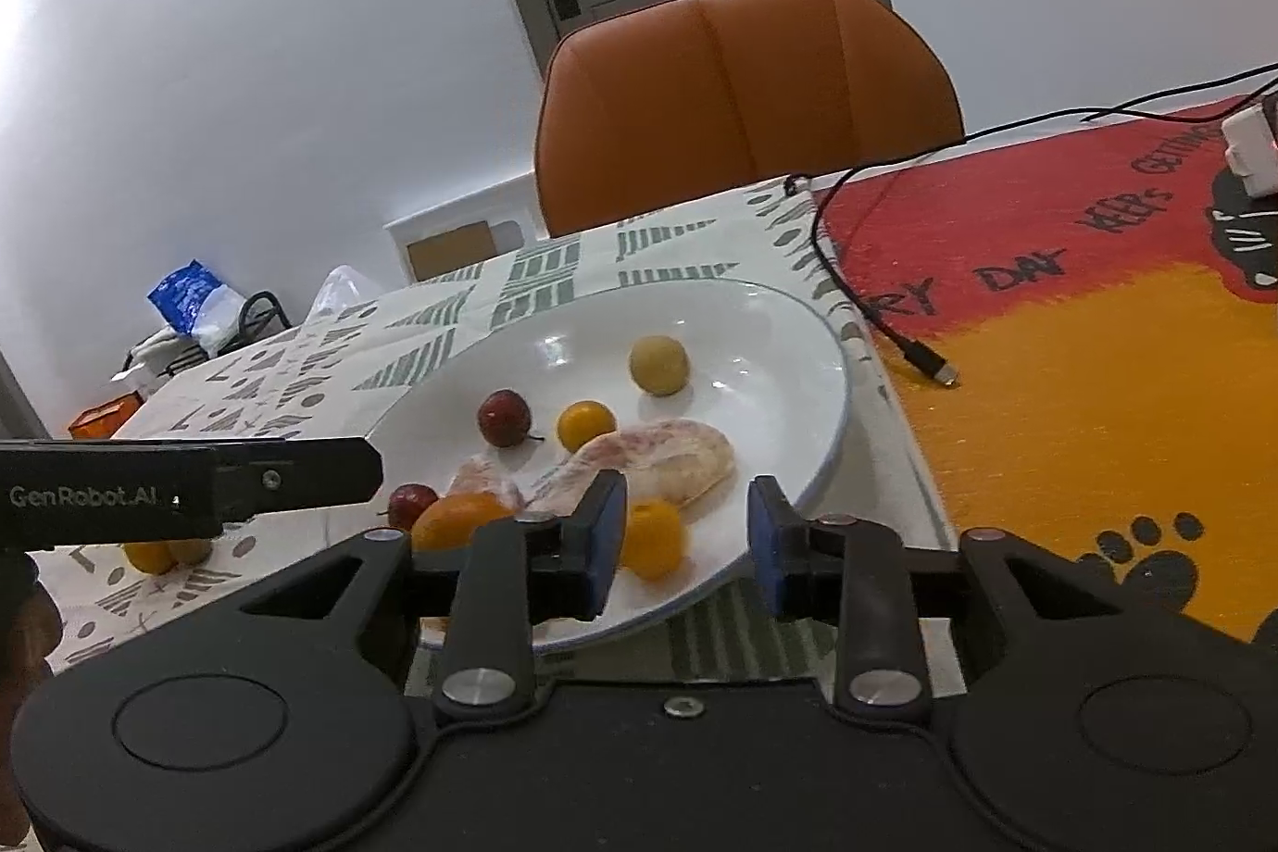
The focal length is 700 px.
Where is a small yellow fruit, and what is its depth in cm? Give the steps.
Position in the image: (656, 360)
Endpoints: (629, 365), (689, 365)
Size in pixels = 689 − 629 = 60 px
Real size ≈ 2.7 cm
Depth = focal length × real size / size in pixels = 700 × 2.7 / 60 = 31.5 cm
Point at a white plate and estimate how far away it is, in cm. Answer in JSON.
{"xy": [769, 377], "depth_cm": 27.5}
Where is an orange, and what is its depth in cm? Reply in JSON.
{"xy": [656, 528], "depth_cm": 21.3}
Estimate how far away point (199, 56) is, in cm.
152.5
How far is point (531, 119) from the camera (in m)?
1.69
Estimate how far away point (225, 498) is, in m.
0.13
